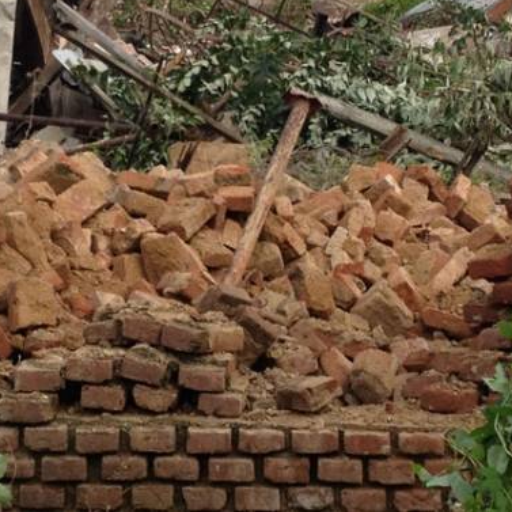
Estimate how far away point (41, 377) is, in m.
5.70
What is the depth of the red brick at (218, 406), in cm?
569.1
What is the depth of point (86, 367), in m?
5.66
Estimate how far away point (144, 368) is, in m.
5.64
